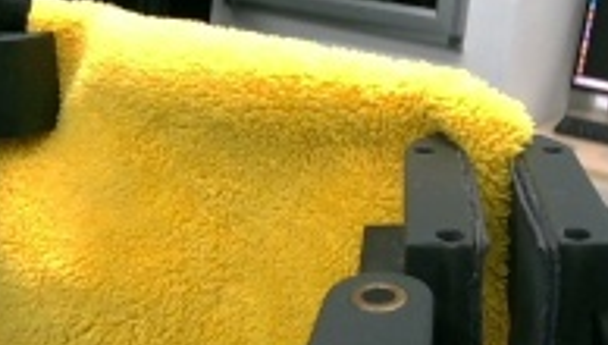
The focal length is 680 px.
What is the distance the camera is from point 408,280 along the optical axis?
0.071 m

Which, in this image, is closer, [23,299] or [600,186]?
[23,299]

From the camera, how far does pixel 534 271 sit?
80 mm

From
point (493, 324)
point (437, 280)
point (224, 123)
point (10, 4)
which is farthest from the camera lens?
point (10, 4)

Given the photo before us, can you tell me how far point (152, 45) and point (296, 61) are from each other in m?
0.041

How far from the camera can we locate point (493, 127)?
110 mm

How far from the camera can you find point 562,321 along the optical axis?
75 millimetres

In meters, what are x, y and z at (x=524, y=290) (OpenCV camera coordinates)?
(0.029, 0.015, 0.085)

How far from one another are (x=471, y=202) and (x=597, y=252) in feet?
0.059

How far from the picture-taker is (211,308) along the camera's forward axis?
0.535ft

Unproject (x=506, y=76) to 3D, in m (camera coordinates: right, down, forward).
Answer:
(0.405, -0.191, 1.311)

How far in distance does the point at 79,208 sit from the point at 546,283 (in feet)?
0.404

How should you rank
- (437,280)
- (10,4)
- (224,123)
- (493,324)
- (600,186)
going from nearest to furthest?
(437,280), (493,324), (224,123), (10,4), (600,186)

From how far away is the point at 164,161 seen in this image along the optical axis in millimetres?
162

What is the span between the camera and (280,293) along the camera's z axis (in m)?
0.149

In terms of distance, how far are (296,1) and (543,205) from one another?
1.524 m

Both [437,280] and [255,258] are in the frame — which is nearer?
[437,280]

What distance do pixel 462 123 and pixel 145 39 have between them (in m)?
0.084

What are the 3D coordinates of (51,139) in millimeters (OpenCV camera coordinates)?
(-58, -8, 173)

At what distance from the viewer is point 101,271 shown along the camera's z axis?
16.9cm

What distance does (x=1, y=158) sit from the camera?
17.4 cm

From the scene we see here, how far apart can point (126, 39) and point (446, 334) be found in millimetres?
117

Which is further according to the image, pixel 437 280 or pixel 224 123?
pixel 224 123
